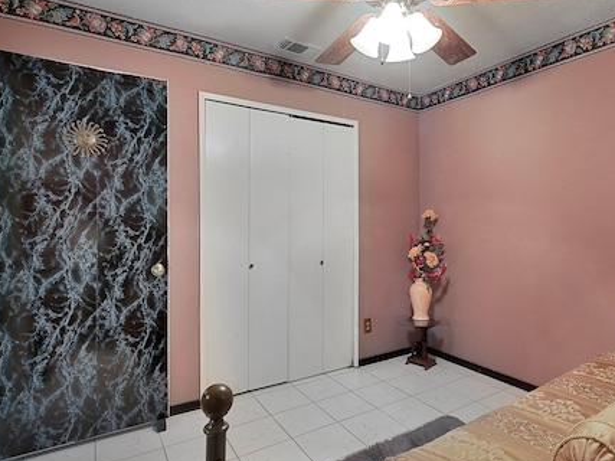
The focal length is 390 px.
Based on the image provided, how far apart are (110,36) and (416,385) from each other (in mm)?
3266

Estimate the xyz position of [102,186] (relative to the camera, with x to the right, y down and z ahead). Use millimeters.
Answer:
(-1181, -257, 2450)

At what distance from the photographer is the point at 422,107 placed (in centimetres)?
377

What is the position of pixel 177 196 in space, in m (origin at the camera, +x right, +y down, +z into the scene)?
(-0.86, -0.23, 2.76)

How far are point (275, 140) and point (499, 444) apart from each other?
2.52 metres

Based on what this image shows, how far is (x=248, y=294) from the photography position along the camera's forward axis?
3015 millimetres

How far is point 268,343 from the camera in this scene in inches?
122

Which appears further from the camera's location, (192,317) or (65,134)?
(192,317)

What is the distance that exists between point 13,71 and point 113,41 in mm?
597

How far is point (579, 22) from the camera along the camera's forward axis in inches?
90.9

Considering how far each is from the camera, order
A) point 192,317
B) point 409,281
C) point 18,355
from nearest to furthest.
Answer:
point 18,355
point 192,317
point 409,281

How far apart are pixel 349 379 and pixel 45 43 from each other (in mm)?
3075

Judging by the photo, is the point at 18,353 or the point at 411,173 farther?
the point at 411,173

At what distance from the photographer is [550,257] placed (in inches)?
104

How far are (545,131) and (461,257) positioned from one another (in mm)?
1243

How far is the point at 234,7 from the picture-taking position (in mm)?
2408

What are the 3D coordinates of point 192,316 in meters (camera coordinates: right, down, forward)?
(-0.78, 0.60, 2.81)

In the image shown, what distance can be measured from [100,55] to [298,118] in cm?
137

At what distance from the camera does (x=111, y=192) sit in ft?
8.10

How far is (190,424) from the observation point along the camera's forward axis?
264cm

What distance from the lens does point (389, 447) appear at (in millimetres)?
2186

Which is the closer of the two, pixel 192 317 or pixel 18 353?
pixel 18 353

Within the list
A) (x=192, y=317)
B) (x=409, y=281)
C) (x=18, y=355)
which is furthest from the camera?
(x=409, y=281)
